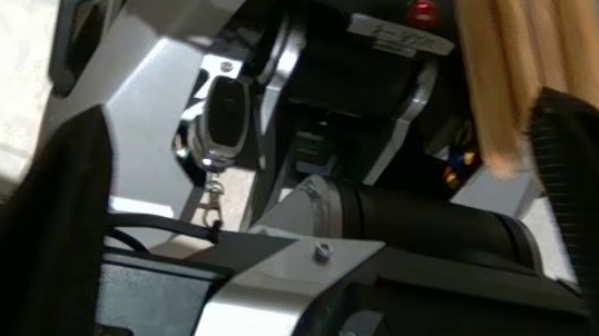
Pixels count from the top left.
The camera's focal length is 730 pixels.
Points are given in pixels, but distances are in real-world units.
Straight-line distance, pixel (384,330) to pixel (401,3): 31.9 centimetres.
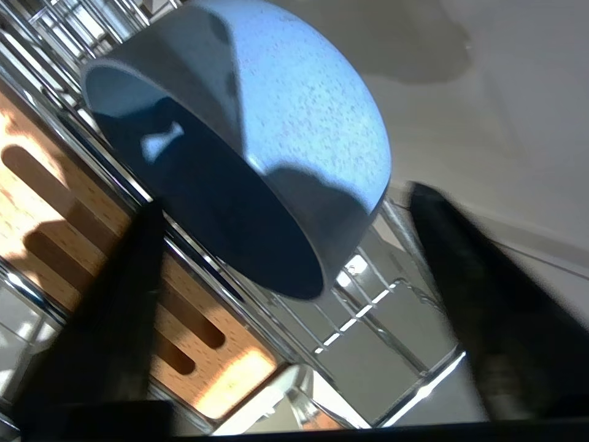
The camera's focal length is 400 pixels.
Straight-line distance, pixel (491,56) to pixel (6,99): 22.9 centimetres.
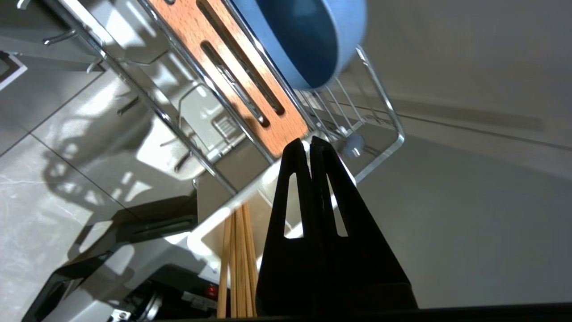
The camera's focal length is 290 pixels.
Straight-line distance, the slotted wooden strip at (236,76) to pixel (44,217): 78.0 centimetres.
